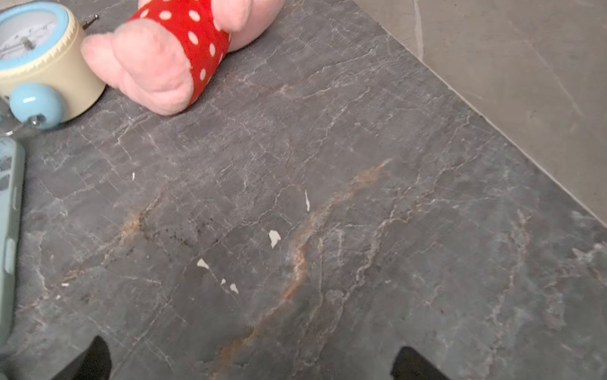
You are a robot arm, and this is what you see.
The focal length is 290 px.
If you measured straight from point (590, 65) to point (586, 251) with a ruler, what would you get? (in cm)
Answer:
approx 12.4 cm
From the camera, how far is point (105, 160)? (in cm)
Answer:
19.8 cm, roughly.
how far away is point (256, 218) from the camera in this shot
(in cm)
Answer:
I'd estimate 18.8 cm.
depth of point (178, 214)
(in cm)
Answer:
Maybe 18.3 cm.
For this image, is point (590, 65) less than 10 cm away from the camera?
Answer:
no
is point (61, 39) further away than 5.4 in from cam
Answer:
yes
